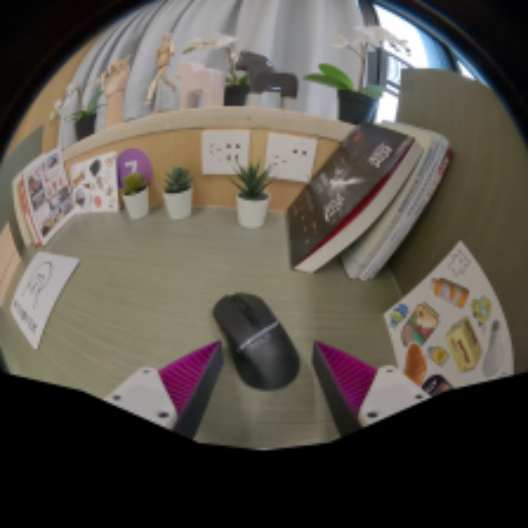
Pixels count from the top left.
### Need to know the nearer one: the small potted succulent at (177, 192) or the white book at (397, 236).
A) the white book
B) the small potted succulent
A)

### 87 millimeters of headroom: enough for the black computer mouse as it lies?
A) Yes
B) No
A)

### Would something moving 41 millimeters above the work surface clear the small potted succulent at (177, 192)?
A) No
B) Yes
A)

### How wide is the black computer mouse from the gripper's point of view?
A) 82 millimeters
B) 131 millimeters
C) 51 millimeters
C)

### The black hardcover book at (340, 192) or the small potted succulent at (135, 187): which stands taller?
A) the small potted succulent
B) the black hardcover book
B)

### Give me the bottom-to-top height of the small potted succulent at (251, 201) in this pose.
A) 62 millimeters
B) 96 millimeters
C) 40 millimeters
B)

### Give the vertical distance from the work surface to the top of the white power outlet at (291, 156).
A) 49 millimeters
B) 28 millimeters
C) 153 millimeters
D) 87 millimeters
C)

